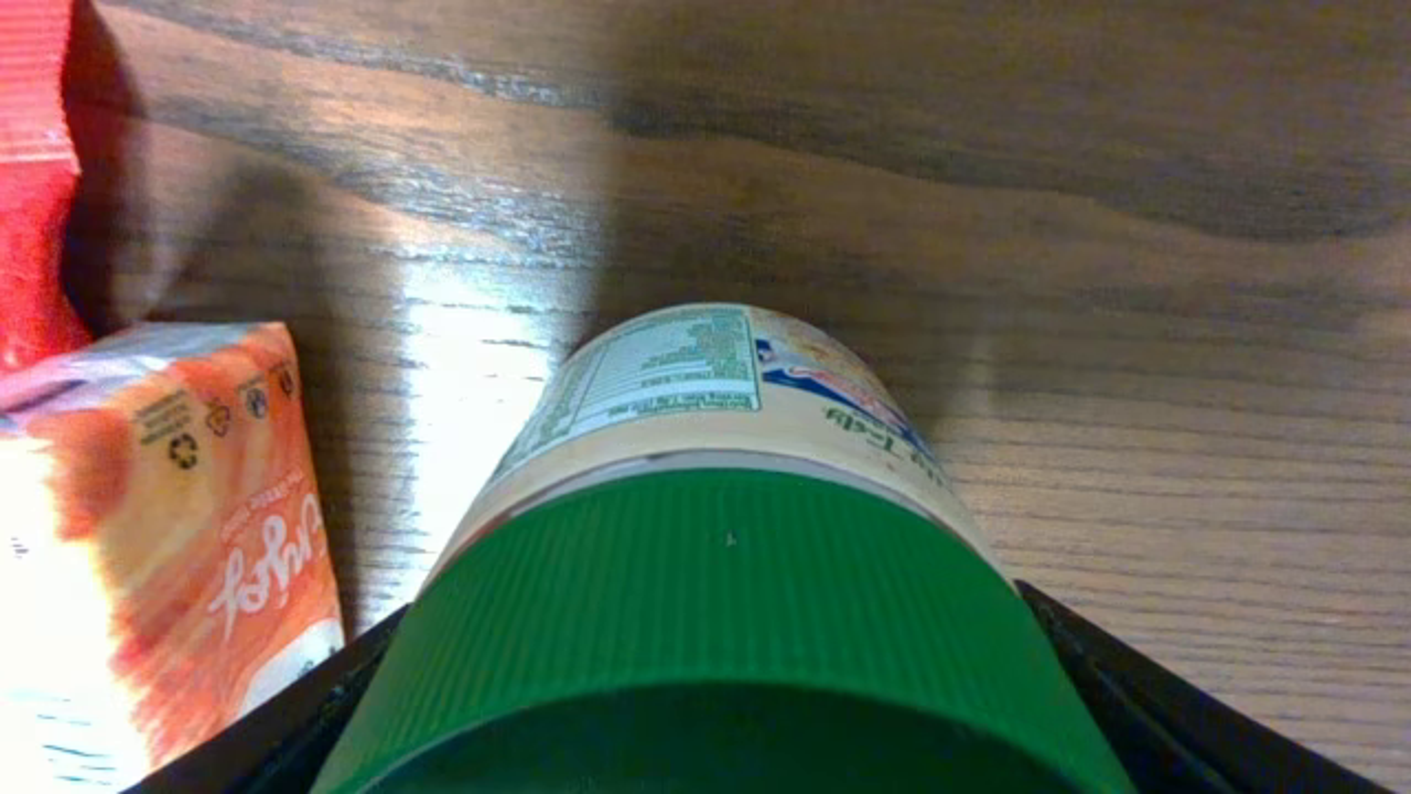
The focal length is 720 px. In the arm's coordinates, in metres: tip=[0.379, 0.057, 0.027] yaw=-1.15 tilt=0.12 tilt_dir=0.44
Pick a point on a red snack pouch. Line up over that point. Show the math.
Red snack pouch: pixel (40, 329)
Going straight down, the gripper lands at: (700, 519)
Error right in the image ≈ -0.095 m
Error up in the image ≈ 0.039 m
Image right, in the arm's axes = (cos(yaw), sin(yaw)) = (cos(-1.15), sin(-1.15)) = (0.408, -0.913)
Image up, in the arm's axes = (-sin(yaw), cos(yaw)) = (0.913, 0.408)
Move = error right × image right + error up × image up = -0.095 × (0.408, -0.913) + 0.039 × (0.913, 0.408) = (-0.003, 0.103) m
Goal = tip + move = (0.379, 0.057) + (-0.003, 0.103) = (0.376, 0.160) m
Distance to move = √((-0.003)² + 0.103²) = 0.103 m
Lined up before moving (within 0.02 m)? 0.103 ≥ 0.02, so no
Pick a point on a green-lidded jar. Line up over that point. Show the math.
Green-lidded jar: pixel (717, 616)
Going straight down, the gripper lands at: (700, 519)
Error right in the image ≈ 0.002 m
Error up in the image ≈ 0.029 m (measured in the arm's xy plane; from this camera angle, the point appears below the landing spot)
Image right, in the arm's axes = (cos(yaw), sin(yaw)) = (cos(-1.15), sin(-1.15)) = (0.408, -0.913)
Image up, in the arm's axes = (-sin(yaw), cos(yaw)) = (0.913, 0.408)
Move = error right × image right + error up × image up = 0.002 × (0.408, -0.913) + 0.029 × (0.913, 0.408) = (0.027, 0.010) m
Goal = tip + move = (0.379, 0.057) + (0.027, 0.010) = (0.406, 0.067) m
Distance to move = √(0.027² + 0.010²) = 0.029 m
Lined up before moving (within 0.02 m)? 0.029 ≥ 0.02, so no
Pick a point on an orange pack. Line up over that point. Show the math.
Orange pack: pixel (168, 596)
Going straight down, the gripper lands at: (700, 519)
Error right in the image ≈ -0.066 m
Error up in the image ≈ 0.011 m (measured in the arm's xy plane; from this camera angle, the point appears below the landing spot)
Image right, in the arm's axes = (cos(yaw), sin(yaw)) = (cos(-1.15), sin(-1.15)) = (0.408, -0.913)
Image up, in the arm's axes = (-sin(yaw), cos(yaw)) = (0.913, 0.408)
Move = error right × image right + error up × image up = -0.066 × (0.408, -0.913) + 0.011 × (0.913, 0.408) = (-0.017, 0.065) m
Goal = tip + move = (0.379, 0.057) + (-0.017, 0.065) = (0.362, 0.122) m
Distance to move = √((-0.017)² + 0.065²) = 0.067 m
Lined up before moving (within 0.02 m)? 0.067 ≥ 0.02, so no
